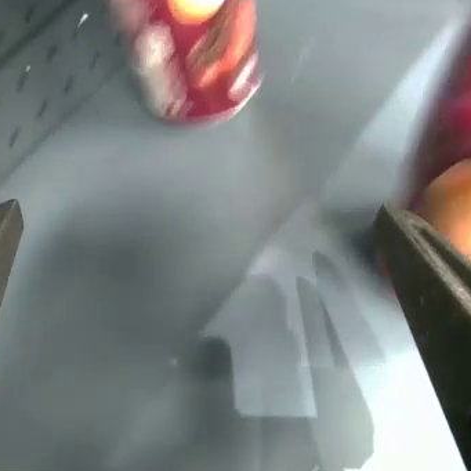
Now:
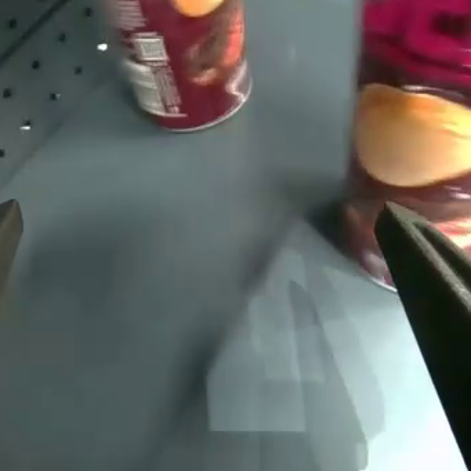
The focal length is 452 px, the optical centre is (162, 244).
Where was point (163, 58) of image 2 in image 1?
[170, 52]
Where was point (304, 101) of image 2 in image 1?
[313, 100]
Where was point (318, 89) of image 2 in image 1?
[328, 88]
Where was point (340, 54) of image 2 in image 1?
[355, 54]
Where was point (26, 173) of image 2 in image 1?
[39, 158]
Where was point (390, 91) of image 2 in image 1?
moved
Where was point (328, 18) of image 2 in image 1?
[347, 16]
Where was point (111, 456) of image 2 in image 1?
[90, 433]
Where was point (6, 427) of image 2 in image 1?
out of view
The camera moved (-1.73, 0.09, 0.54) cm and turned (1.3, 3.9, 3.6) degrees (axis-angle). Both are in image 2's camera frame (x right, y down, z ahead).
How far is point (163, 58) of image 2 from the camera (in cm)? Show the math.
Same point in image 1: (170, 52)
Lens distortion: small
With the camera's turn undone = (170, 52) rotated by (-1.3, -3.9, -3.6) degrees = (128, 64)
Disparity in x = 128 - 163 = -35 px
Pixels from centre = 128 - 162 = -34 px
Depth = (focal length * move right - pixels from centre * move ahead) / disparity = (452 * (-1.73) - (-34) * 0.54) / (-35) = (-781.96 - (-18.36)) / (-35) = -763.6 / (-35) = 21.8 cm
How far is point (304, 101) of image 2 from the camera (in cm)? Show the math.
Same point in image 1: (313, 100)
Lens distortion: small
With the camera's turn undone = (313, 100) rotated by (-1.3, -3.9, -3.6) degrees = (270, 106)
Disparity in x = 270 - 304 = -34 px
Pixels from centre = 270 - 162 = 108 px
Depth = (focal length * move right - pixels from centre * move ahead) / disparity = (452 * (-1.73) - 108 * 0.54) / (-34) = (-781.96 - 58.32) / (-34) = -840.28 / (-34) = 24.7 cm
